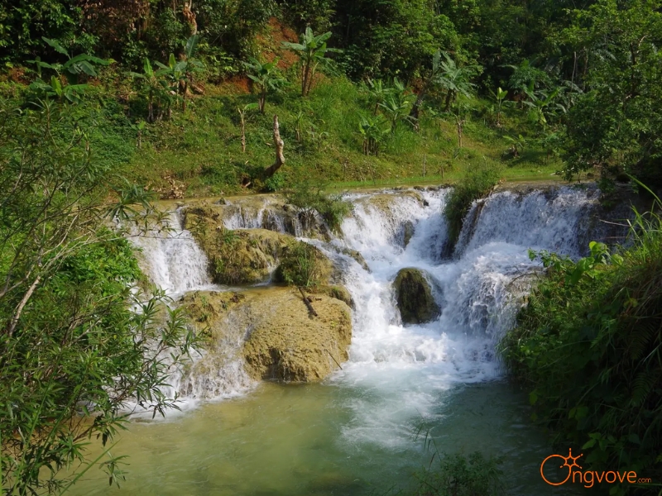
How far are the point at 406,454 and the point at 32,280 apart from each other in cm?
462

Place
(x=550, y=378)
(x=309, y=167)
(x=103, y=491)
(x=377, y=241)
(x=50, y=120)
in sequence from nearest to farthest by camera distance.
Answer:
(x=50, y=120), (x=550, y=378), (x=103, y=491), (x=377, y=241), (x=309, y=167)

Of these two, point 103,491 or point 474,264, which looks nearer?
point 103,491

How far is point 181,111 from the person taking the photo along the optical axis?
2059 centimetres

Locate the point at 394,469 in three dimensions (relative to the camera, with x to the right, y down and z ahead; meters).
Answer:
(0.71, 2.49, 6.40)

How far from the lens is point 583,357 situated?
14.7 feet

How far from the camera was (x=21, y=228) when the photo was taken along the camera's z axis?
3.91 m

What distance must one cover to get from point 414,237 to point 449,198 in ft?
4.38

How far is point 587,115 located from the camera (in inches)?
478

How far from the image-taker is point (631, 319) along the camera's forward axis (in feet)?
13.8

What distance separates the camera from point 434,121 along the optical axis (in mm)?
26281

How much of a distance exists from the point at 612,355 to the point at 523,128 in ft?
83.8

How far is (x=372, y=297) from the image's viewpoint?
1161cm

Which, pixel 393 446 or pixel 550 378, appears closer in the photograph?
pixel 550 378

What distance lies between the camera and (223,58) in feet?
74.8

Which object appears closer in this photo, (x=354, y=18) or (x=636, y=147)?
(x=636, y=147)

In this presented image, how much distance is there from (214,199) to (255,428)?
889cm

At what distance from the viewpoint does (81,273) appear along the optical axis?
9227 mm

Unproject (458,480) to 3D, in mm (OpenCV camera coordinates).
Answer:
(1139, 2076, 5102)

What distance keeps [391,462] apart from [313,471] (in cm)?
91

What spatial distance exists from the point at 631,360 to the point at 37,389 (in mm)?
4111

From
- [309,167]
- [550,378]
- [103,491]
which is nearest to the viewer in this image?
[550,378]

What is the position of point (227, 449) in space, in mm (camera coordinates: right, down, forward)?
(-1285, 2493, 7082)
